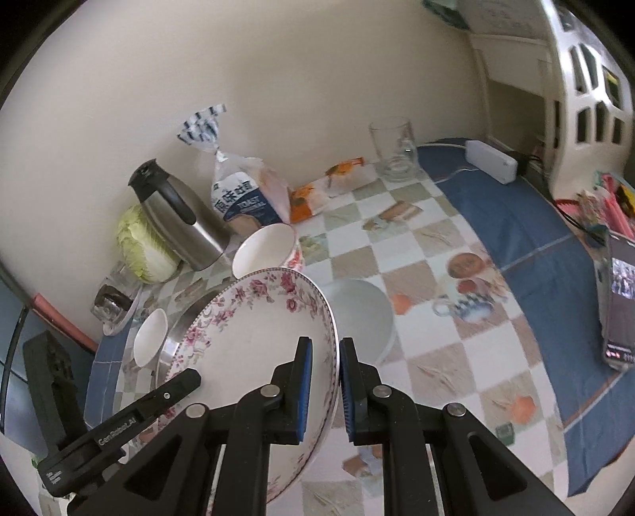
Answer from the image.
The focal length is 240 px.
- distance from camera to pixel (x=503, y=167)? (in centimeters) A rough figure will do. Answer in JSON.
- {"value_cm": 31}
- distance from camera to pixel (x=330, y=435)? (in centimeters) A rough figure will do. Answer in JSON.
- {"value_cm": 22}
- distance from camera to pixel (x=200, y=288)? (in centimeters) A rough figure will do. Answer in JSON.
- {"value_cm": 48}
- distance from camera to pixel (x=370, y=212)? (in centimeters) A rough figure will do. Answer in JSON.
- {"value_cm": 41}
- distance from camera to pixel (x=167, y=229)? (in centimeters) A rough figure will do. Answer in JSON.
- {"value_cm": 44}
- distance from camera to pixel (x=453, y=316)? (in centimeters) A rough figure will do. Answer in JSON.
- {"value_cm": 25}
